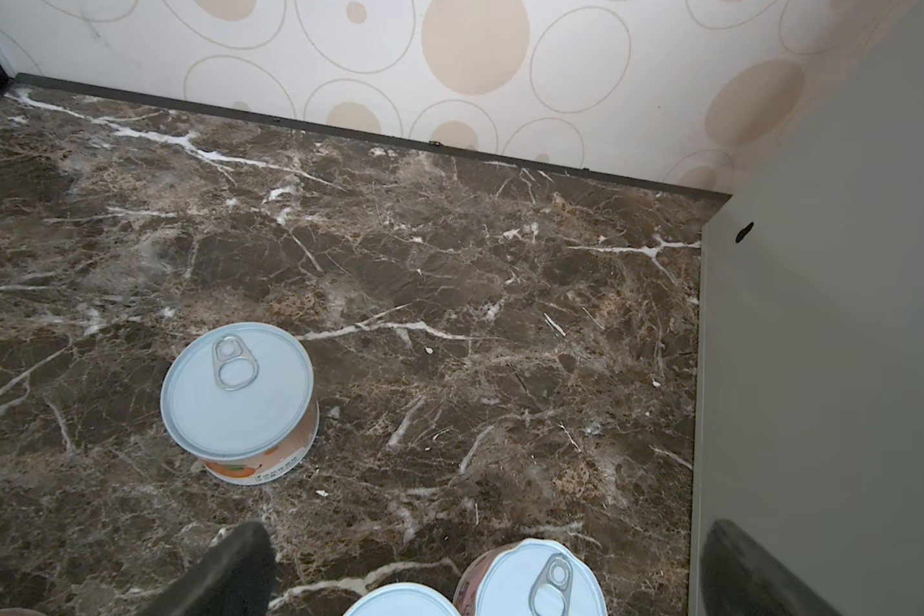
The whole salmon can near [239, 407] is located 0.195 meters from the end effector's fingertips.
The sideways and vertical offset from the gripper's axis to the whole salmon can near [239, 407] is 0.132 meters left and 0.067 meters down.
